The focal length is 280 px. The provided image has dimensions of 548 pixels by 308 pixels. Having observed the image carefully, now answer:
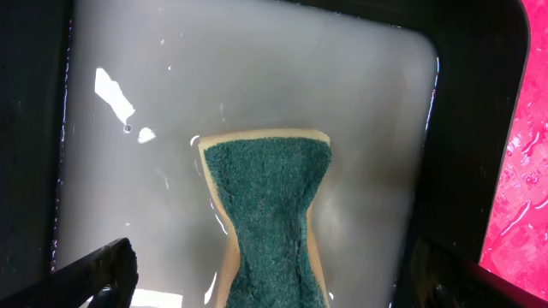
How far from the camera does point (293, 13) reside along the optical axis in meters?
0.129

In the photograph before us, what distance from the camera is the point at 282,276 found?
114mm

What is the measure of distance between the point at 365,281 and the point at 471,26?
13.2cm

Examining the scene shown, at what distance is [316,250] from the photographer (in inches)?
5.65

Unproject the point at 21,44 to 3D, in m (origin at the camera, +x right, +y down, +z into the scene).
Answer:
(-0.089, -0.039, 0.097)

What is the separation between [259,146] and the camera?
11.1 centimetres

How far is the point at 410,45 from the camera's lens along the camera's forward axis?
137 millimetres

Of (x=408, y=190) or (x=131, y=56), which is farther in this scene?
(x=408, y=190)

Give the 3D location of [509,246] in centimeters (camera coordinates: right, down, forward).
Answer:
(13.7, 5.4, 16.0)

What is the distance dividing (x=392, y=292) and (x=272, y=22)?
0.153 meters

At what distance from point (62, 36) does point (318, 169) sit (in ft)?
0.392

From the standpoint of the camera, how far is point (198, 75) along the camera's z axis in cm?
12.7

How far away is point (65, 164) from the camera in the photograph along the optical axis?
124 mm

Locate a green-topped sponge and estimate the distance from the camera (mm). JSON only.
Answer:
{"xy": [270, 214], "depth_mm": 113}

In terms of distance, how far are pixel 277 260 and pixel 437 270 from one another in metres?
0.058

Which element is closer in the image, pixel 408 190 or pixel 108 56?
pixel 108 56

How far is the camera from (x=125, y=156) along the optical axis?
0.127m
